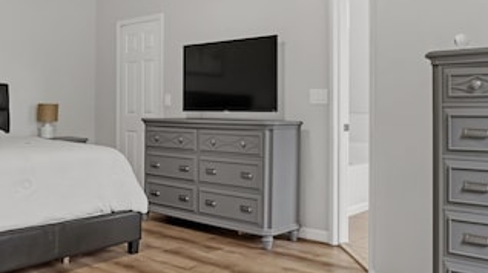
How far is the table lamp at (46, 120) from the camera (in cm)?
566.0
